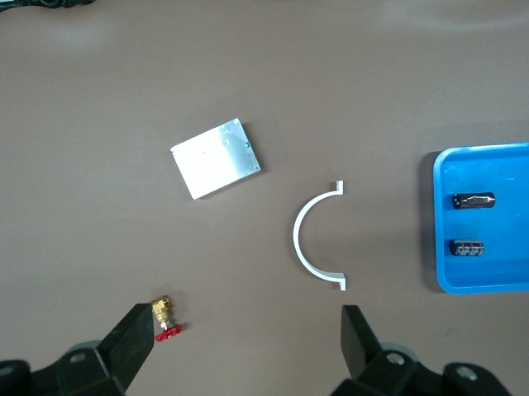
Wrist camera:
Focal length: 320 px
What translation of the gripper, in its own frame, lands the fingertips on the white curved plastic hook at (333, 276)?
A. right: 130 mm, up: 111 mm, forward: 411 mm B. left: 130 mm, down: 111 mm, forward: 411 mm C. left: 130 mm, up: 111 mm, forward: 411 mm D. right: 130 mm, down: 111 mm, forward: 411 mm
D.
